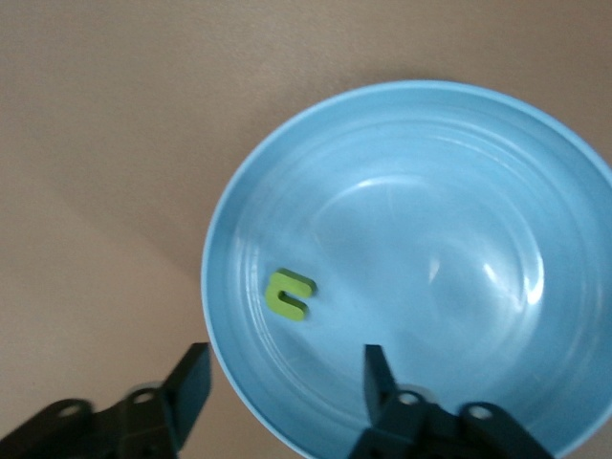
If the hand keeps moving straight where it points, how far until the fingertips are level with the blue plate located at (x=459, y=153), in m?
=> about 0.013 m
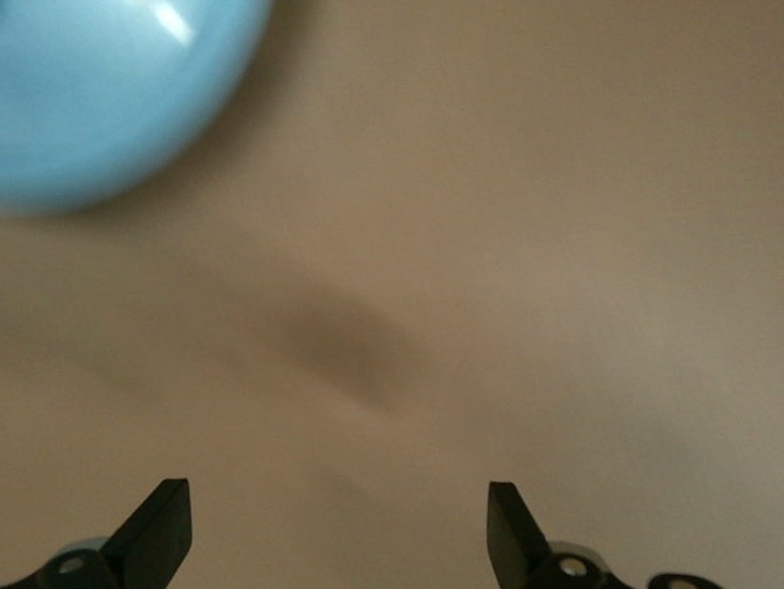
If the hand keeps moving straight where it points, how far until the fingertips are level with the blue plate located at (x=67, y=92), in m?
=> about 0.032 m
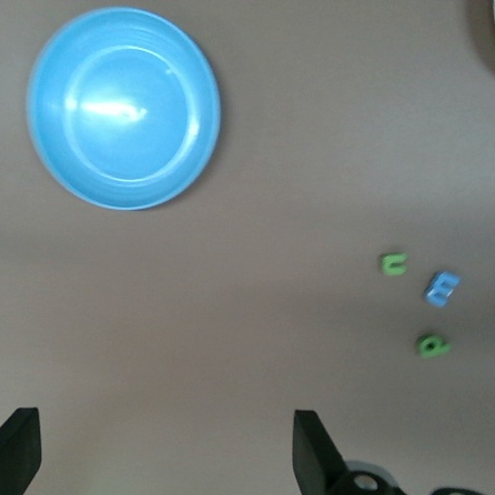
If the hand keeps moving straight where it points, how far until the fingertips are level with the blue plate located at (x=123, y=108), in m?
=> about 0.319 m
